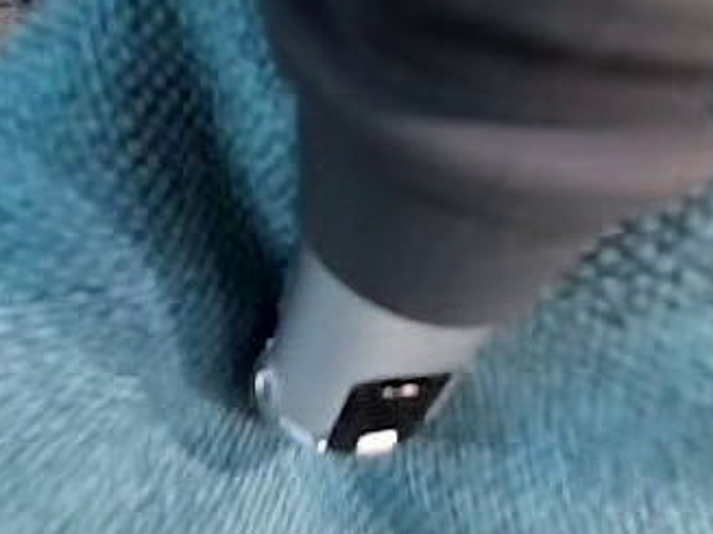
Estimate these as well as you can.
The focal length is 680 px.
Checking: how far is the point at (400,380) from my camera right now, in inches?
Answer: It's about 3.5in away.
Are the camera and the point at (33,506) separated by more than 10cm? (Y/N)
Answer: N.
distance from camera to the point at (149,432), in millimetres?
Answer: About 96mm from the camera.
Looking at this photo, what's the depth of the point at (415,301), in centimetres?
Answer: 7.7cm or so.
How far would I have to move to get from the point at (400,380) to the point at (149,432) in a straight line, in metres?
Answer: I get 0.038m.
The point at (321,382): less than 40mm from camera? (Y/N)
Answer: N.
